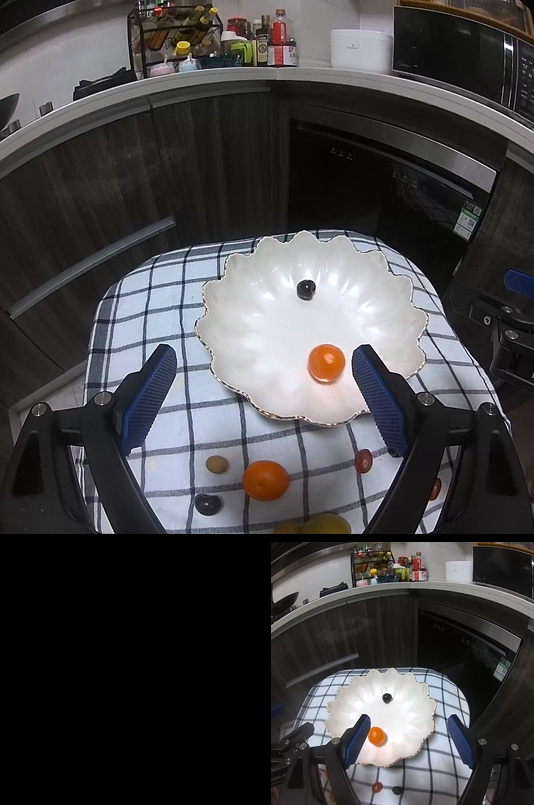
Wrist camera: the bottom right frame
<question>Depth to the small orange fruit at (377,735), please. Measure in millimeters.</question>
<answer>257</answer>
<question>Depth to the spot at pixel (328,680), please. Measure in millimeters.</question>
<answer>471</answer>
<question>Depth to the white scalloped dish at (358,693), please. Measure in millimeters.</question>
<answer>375</answer>
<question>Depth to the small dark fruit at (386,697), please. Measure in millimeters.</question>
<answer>360</answer>
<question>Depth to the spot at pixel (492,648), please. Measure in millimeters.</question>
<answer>342</answer>
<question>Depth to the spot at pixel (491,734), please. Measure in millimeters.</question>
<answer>420</answer>
